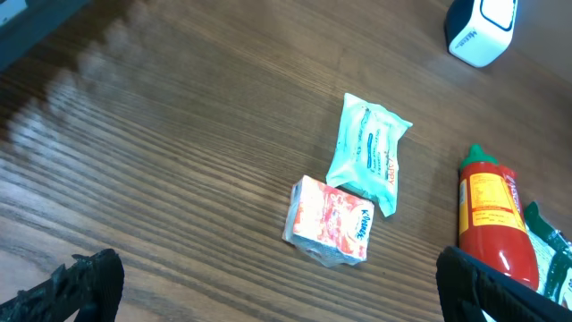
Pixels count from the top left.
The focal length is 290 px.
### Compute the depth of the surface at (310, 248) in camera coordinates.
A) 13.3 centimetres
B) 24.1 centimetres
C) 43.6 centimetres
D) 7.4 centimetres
B)

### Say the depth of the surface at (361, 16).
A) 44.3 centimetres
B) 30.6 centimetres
A)

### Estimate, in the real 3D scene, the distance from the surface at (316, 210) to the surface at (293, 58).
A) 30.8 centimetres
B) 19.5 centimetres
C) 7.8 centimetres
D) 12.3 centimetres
B)

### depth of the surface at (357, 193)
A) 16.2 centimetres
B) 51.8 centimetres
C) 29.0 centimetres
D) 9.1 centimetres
C)

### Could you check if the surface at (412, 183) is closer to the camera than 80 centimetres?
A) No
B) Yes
B)

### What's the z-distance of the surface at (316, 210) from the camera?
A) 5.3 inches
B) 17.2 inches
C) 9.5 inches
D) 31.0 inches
C)

